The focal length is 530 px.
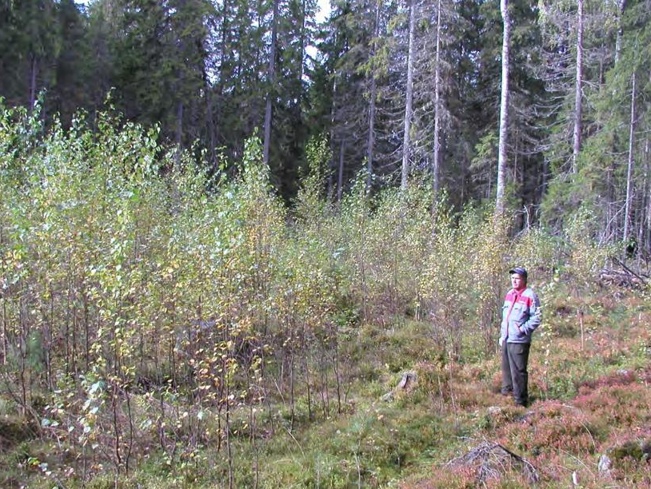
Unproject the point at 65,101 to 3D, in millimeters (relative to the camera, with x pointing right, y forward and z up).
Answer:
(-11464, 23060, 6339)

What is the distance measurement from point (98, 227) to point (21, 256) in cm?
102

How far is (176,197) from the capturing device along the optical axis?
9.41m

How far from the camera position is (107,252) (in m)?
6.89

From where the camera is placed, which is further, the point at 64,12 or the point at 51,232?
the point at 64,12

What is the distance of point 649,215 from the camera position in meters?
22.8

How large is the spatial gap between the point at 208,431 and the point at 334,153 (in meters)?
26.0

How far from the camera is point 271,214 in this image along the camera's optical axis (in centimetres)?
947

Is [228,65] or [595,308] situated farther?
[228,65]

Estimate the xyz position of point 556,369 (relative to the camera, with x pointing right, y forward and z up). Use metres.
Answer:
(3.88, 9.16, -2.11)

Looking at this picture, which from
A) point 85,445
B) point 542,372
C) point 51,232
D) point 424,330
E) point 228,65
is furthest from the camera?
point 228,65

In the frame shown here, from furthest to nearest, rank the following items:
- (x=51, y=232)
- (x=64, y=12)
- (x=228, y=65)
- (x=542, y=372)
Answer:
1. (x=228, y=65)
2. (x=64, y=12)
3. (x=542, y=372)
4. (x=51, y=232)

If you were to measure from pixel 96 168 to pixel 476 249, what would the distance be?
7.68 meters

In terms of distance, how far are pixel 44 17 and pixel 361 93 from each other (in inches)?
639

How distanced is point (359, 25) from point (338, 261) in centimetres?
1928

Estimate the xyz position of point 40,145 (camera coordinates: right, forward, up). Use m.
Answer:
(-4.90, 8.96, 1.70)

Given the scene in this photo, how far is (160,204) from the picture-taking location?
8.28 m

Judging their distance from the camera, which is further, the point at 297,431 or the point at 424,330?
the point at 424,330

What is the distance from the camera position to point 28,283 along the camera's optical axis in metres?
7.95

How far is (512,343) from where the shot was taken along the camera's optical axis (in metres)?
7.73

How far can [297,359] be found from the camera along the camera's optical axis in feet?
32.4

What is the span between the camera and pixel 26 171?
28.8ft

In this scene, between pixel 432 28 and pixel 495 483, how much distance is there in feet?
68.4
